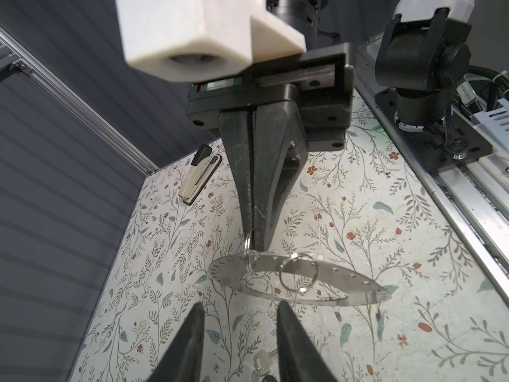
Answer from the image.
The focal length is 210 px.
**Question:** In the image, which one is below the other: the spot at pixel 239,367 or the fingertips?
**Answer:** The spot at pixel 239,367.

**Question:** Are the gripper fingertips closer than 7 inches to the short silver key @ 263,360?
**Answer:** No.

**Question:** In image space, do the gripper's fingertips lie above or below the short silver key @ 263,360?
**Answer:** Above.

